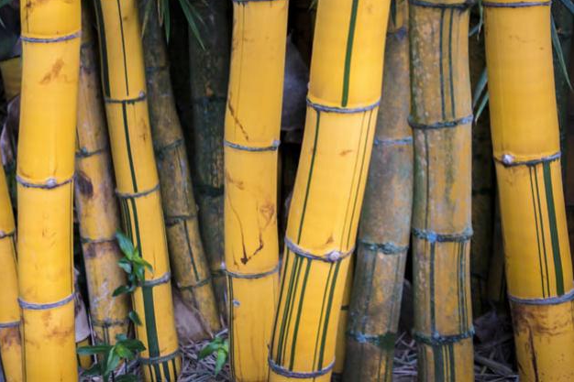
Input: Does the curved bamboo stalk seen at (x=97, y=198) measure wider than 0.1 m across?
Output: nope
Input: How much length does the bamboo node seen at (x=314, y=256) have, in m? Roughly is fine.
Output: 0.1 m
Input: what is distance of the curved bamboo stalk seen at (x=97, y=198) to the camera
I need it in m. Roughly is fine.
Output: 2.1 m
